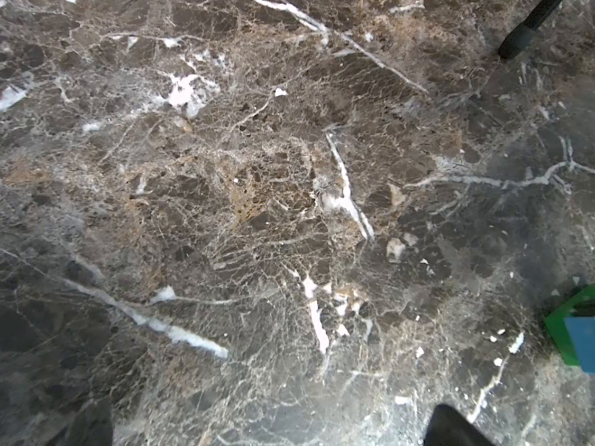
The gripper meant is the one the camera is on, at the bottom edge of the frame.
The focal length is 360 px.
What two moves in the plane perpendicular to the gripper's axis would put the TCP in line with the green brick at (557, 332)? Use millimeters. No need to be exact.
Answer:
Move 202 mm right and 86 mm down.
